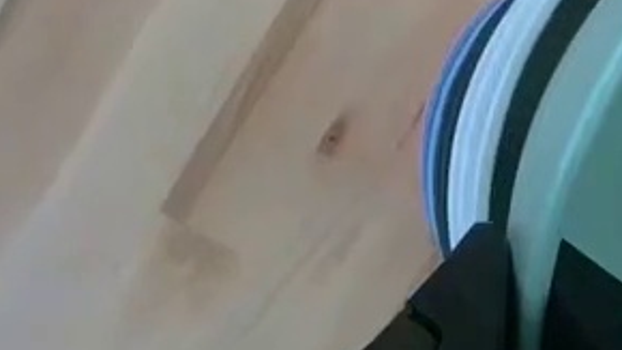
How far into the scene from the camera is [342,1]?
300mm

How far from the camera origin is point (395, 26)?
0.30m

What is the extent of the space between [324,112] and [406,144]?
0.127 feet

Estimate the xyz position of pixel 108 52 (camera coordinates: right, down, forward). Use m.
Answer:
(-0.083, -0.052, 0.310)

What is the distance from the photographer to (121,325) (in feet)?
1.09

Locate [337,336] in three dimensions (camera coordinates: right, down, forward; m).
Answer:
(0.014, 0.073, 0.327)

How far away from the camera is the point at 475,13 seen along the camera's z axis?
297 mm

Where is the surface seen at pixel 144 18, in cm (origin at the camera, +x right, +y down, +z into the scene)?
(-6.8, -6.6, 30.7)

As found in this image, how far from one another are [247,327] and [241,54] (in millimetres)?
122

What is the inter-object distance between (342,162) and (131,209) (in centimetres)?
9.2

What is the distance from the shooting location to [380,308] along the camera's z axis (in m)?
0.32

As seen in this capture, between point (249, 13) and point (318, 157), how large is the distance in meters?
0.07

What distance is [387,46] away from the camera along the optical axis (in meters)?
0.30

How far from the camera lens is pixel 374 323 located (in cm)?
32.5

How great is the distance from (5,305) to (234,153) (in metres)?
0.12

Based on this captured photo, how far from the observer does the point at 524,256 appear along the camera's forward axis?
0.292 feet

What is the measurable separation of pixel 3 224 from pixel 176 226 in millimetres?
71

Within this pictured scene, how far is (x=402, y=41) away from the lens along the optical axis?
30.1cm
